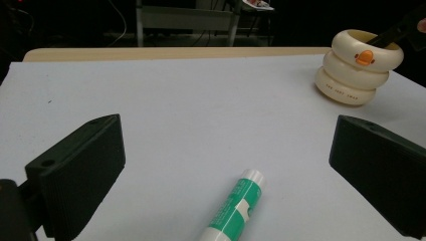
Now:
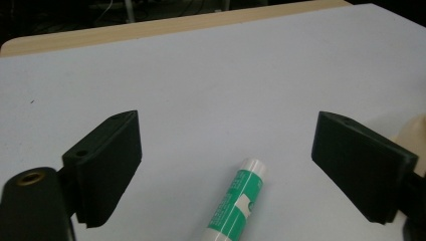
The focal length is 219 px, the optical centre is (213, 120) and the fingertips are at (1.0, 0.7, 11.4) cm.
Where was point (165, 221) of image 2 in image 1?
[164, 221]
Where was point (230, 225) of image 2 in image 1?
[231, 225]
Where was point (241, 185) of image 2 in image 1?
[242, 191]
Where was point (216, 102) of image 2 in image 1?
[220, 121]
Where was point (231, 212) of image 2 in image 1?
[233, 213]
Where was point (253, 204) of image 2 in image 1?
[252, 210]
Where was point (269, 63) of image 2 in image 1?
[270, 93]
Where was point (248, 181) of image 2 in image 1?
[249, 188]
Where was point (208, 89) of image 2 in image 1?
[213, 109]
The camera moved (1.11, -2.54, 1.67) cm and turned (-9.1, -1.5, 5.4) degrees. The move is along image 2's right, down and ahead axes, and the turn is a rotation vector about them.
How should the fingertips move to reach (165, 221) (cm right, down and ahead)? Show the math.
Same point in image 1: (164, 221)
Lens distortion: small
With the camera's turn undone = (164, 221) rotated by (9.1, 1.5, -5.4) degrees = (180, 185)
Shift in y = 185 - 221 = -36 px
Pixels from centre = 185 - 120 = 65 px
Depth = (focal length * move down - pixels from centre * move ahead) / shift = (219 * (-2.54) - 65 * 1.67) / (-36) = (-556.26 - 108.55) / (-36) = -664.81 / (-36) = 18.5 cm
Right of the camera = (x - centre x) * depth / focal length = (165 - 213) * 18.5 / 219 = -4.1 cm
Down from the camera = (y - centre y) * depth / focal length = (221 - 120) * 18.5 / 219 = 8.5 cm
From the fingertips = (right, down, depth) - fingertips = (-4.1, 8.5, 18.5) - (1.0, 0.7, 11.4) = (-5.1, 7.8, 7.1) cm
If I closed now, would that point be between the fingertips? no
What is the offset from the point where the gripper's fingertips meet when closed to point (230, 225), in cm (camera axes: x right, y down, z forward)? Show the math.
Same point in image 1: (231, 225)
Lens distortion: small
With the camera's turn undone = (231, 225) rotated by (9.1, 1.5, -5.4) degrees = (243, 183)
Shift in y = 183 - 225 = -42 px
Pixels from centre = 183 - 120 = 63 px
Depth = (focal length * move down - pixels from centre * move ahead) / shift = (219 * (-2.54) - 63 * 1.67) / (-42) = (-556.26 - 105.21) / (-42) = -661.47 / (-42) = 15.7 cm
Right of the camera = (x - centre x) * depth / focal length = (230 - 213) * 15.7 / 219 = 1.2 cm
Down from the camera = (y - centre y) * depth / focal length = (225 - 120) * 15.7 / 219 = 7.5 cm
From the fingertips = (right, down, depth) - fingertips = (1.2, 7.5, 15.7) - (1.0, 0.7, 11.4) = (0.2, 6.8, 4.3) cm
If I closed now, would that point be between the fingertips? no
